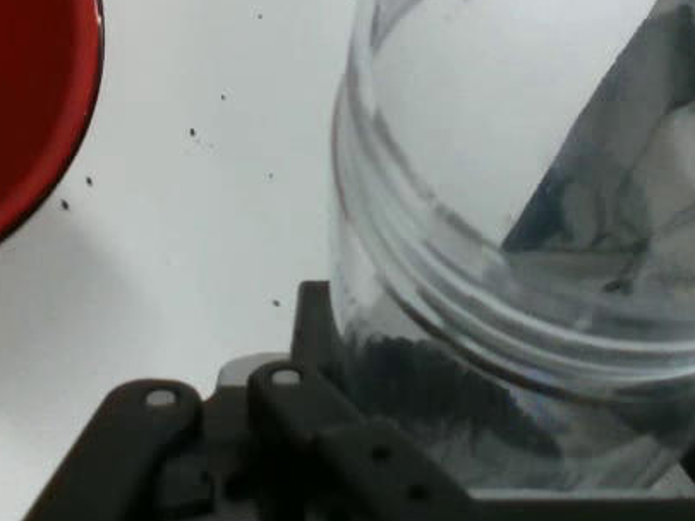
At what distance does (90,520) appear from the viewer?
11.4cm

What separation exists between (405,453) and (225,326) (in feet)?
0.904

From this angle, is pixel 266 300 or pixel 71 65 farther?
pixel 266 300

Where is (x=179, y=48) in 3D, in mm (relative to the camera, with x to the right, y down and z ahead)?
(-62, -79, 380)

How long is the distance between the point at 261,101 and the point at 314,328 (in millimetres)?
249

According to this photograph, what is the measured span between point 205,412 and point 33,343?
0.208m

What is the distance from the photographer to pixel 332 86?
42.8 cm

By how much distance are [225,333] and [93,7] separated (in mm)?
143

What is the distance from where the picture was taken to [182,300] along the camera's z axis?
1.234 feet

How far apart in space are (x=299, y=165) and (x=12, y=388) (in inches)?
5.68

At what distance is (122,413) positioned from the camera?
137 mm

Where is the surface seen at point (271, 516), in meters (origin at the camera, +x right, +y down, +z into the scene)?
(-0.010, 0.035, 0.143)

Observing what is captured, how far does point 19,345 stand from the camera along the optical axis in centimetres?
33.5

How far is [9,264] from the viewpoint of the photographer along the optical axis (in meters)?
0.333

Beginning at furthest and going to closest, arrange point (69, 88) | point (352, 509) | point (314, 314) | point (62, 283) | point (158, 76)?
point (158, 76) → point (62, 283) → point (69, 88) → point (314, 314) → point (352, 509)

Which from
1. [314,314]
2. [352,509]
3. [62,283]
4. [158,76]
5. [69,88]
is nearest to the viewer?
[352,509]

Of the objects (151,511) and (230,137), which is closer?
(151,511)

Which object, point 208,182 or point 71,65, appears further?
point 208,182

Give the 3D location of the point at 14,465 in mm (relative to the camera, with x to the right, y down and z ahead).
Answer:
(-105, 65, 332)

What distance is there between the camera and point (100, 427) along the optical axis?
13.3cm

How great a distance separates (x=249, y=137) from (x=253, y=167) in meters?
0.011

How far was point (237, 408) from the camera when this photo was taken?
0.149 metres

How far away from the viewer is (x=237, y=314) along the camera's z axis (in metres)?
0.392
